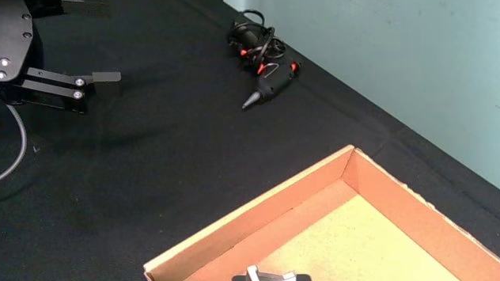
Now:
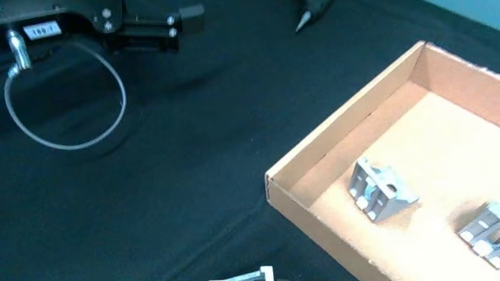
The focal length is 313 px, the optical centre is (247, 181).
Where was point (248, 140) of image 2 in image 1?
[156, 215]
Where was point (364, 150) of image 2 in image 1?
[276, 248]
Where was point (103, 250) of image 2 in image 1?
out of view
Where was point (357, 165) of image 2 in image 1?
[248, 272]
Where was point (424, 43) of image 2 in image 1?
[353, 148]
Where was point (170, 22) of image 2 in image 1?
[79, 83]
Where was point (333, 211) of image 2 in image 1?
out of view
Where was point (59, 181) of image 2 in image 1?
out of view
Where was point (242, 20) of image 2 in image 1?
[194, 86]
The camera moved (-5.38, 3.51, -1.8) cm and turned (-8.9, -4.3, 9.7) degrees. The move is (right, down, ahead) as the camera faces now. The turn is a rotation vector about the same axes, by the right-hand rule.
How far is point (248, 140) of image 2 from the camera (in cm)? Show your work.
In image 1: (156, 215)
Lens distortion: small
With the camera's turn undone = (156, 215) rotated by (8.9, 4.3, -9.7) degrees = (184, 179)
Parallax in x = 184 − 248 = -64 px
Pixels from centre = 184 − 247 = -63 px
Depth = (focal length × move right − pixels from centre × move ahead) / parallax = (313 × (-5.38) − (-63) × (-1.8)) / (-64) = (-1683.94 − 113.4) / (-64) = -1797.34 / (-64) = 28.1 cm
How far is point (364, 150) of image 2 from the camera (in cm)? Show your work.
In image 1: (276, 248)
Lens distortion: small
With the camera's turn undone = (276, 248) rotated by (8.9, 4.3, -9.7) degrees = (306, 191)
Parallax in x = 306 − 364 = -58 px
Pixels from centre = 306 − 247 = 59 px
Depth = (focal length × move right − pixels from centre × move ahead) / parallax = (313 × (-5.38) − 59 × (-1.8)) / (-58) = (-1683.94 − (-106.2)) / (-58) = -1577.74 / (-58) = 27.2 cm
